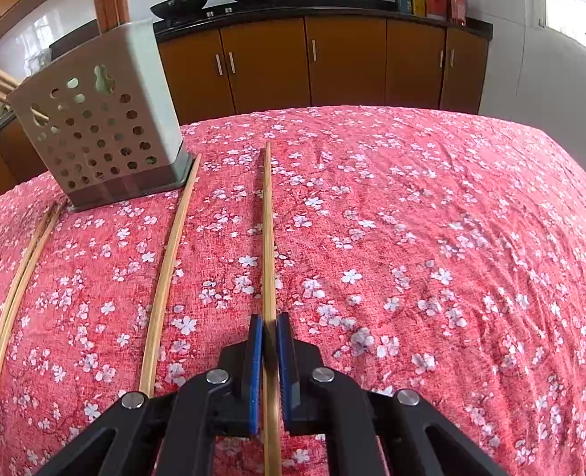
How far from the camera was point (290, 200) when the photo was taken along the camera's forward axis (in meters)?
0.19

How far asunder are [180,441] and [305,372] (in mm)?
42

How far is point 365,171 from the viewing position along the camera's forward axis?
0.21 metres

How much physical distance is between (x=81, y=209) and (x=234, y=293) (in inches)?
7.60

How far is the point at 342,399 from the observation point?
0.06 metres

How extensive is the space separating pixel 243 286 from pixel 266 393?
0.06 m

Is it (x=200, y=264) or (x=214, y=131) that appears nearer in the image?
(x=200, y=264)

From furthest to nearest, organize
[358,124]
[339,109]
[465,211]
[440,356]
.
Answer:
[339,109] > [358,124] > [465,211] > [440,356]

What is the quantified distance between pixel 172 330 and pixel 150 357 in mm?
19

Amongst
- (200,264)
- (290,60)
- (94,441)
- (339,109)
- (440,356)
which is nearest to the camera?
(94,441)

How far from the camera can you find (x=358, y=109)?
0.31m

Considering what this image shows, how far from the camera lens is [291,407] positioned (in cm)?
6.0

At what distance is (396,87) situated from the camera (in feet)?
4.09

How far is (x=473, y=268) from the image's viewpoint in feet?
0.47

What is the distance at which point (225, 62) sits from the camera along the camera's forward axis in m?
1.03

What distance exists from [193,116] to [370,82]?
910 mm

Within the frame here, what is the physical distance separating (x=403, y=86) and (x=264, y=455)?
1.60 meters

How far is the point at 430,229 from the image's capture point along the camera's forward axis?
167 mm

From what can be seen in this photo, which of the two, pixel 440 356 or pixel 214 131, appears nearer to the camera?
pixel 440 356

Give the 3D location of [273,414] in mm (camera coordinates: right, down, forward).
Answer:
(-7, 73, 97)

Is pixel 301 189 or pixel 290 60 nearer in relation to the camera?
pixel 301 189

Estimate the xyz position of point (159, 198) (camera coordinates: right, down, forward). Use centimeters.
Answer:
(-10.9, -3.4, 20.6)

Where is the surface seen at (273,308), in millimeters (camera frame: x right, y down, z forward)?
(-9, 35, 131)
